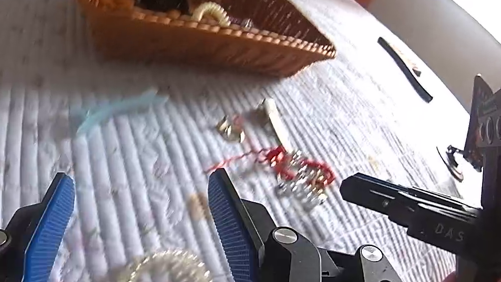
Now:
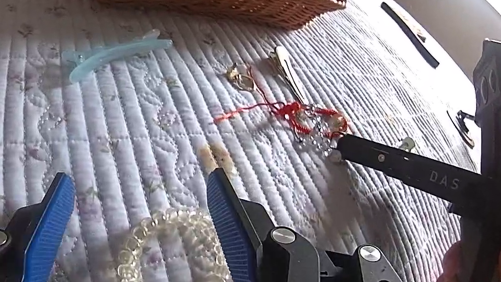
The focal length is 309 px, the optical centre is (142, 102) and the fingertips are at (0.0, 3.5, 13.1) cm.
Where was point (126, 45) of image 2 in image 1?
[128, 101]
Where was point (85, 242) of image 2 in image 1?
[89, 273]
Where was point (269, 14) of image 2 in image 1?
[262, 64]
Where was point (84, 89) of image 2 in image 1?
[90, 142]
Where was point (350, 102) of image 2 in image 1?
[334, 148]
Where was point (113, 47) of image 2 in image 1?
[116, 103]
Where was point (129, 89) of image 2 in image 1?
[129, 142]
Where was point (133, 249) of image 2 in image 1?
[128, 280]
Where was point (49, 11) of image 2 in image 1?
[58, 62]
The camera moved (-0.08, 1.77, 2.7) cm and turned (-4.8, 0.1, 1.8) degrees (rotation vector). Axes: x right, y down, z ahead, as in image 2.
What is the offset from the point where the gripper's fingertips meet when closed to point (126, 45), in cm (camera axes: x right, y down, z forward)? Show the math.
In image 1: (128, 101)
Lens distortion: small
With the camera's turn undone = (128, 101) rotated by (4.8, -0.1, -1.8) degrees = (127, 75)
Shift in y = 75 - 45 = 30 px
Pixels from centre = 75 - 102 = -27 px
Depth = (focal length × move down - pixels from centre × move ahead) / shift = (309 × 1.77 - (-27) × 2.7) / 30 = (546.93 - (-72.9)) / 30 = 619.83 / 30 = 20.7 cm
Right of the camera = (x - centre x) × depth / focal length = (126 - 142) × 20.7 / 309 = -1.1 cm
Down from the camera = (y - centre y) × depth / focal length = (45 - 102) × 20.7 / 309 = -3.8 cm
Offset = (right, down, depth) - fingertips = (-1.1, -3.8, 20.7) - (0.0, 3.5, 13.1) = (-1.1, -7.3, 7.6) cm
Is that point where the fingertips would close? no
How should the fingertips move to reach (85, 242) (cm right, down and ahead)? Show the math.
In image 1: (89, 273)
Lens distortion: too large to triangulate
Estimated depth ≈ 11.8 cm
Right of the camera ≈ -2.4 cm
Down from the camera ≈ 5.9 cm
Offset = (right, down, depth) - fingertips = (-2.4, 5.9, 11.8) - (0.0, 3.5, 13.1) = (-2.4, 2.4, -1.3) cm
Is that point where the fingertips would close? no
